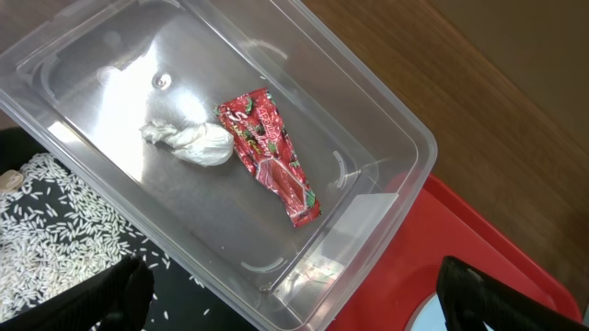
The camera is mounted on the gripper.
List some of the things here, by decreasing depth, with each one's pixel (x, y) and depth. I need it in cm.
1. red tray: [439, 223], 33.6 cm
2. red candy wrapper: [262, 143], 28.4 cm
3. clear plastic container: [84, 83], 26.5 cm
4. crumpled white tissue: [204, 144], 24.5 cm

